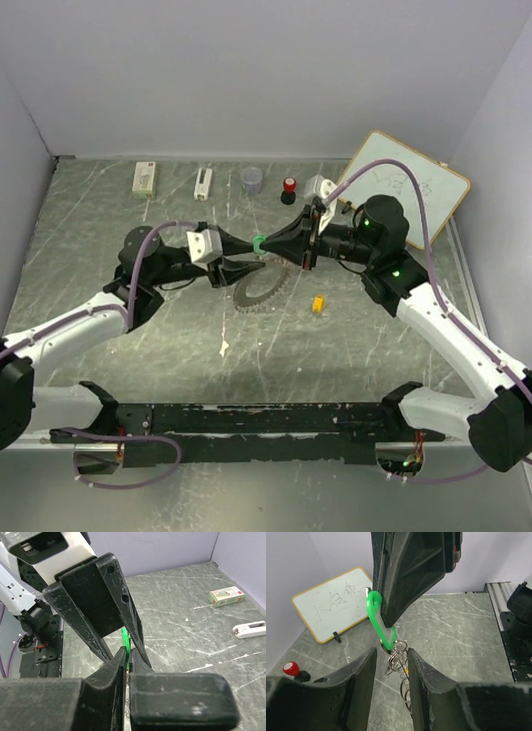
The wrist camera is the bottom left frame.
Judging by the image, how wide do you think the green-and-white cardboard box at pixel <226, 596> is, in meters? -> 0.064 metres
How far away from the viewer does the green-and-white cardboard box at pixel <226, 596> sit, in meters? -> 0.586 metres
